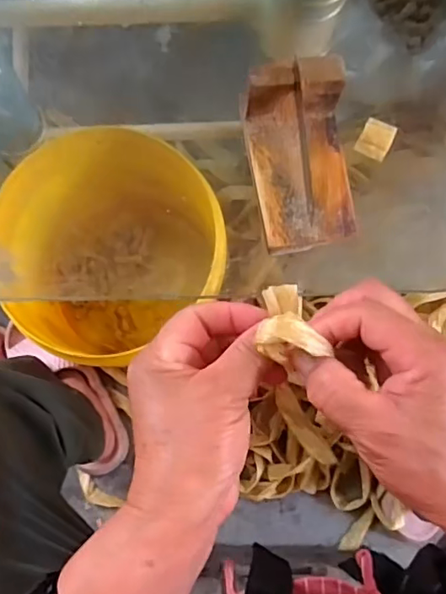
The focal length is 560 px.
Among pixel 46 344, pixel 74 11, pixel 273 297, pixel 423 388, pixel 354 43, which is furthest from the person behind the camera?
pixel 354 43

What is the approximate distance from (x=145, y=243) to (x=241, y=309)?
0.536m

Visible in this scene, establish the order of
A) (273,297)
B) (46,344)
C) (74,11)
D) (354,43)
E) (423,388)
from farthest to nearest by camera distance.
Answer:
(354,43) > (46,344) > (74,11) > (273,297) > (423,388)

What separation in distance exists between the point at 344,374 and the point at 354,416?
0.81 inches

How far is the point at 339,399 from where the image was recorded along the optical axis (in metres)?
0.253

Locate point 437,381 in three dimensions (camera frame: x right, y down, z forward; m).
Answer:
(0.095, 0.038, 0.244)

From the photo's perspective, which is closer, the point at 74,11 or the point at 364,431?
the point at 364,431

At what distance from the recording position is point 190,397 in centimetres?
25.9

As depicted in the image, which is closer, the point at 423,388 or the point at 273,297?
the point at 423,388

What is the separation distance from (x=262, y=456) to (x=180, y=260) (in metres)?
0.308

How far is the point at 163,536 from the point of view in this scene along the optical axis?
245 mm

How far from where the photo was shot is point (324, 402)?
0.257 meters

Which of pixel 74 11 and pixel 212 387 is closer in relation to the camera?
pixel 212 387

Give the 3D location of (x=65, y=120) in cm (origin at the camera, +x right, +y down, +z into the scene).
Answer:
(-24.2, -26.9, 87.4)

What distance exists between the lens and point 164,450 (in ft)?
0.836

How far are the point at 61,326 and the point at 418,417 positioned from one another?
1.888 ft

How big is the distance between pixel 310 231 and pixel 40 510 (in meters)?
0.266

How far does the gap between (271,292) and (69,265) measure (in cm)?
54.2

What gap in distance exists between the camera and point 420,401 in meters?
0.243

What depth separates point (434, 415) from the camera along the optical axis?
24.0cm

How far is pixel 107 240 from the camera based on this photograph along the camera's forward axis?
79.8cm

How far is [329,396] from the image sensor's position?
25.5 centimetres

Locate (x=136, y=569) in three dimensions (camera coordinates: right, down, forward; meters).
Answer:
(-0.039, 0.122, 0.244)
